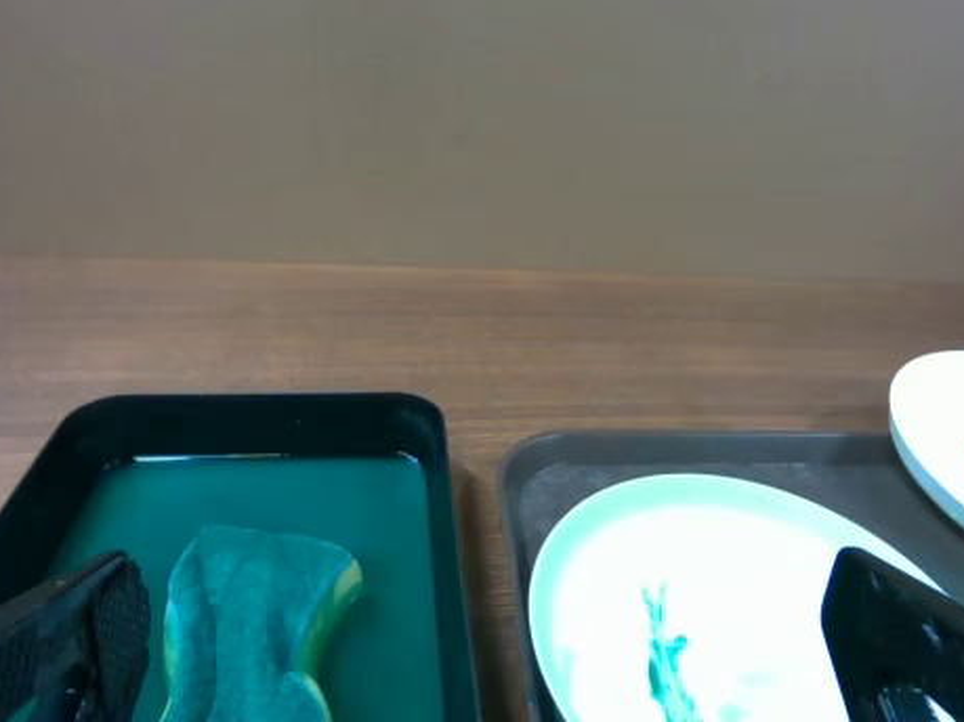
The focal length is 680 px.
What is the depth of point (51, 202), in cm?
56.3
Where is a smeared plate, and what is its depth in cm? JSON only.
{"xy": [687, 557], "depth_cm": 32.7}
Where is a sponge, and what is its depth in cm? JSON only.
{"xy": [263, 586], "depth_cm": 26.3}
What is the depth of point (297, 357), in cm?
47.0
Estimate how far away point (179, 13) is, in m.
0.50
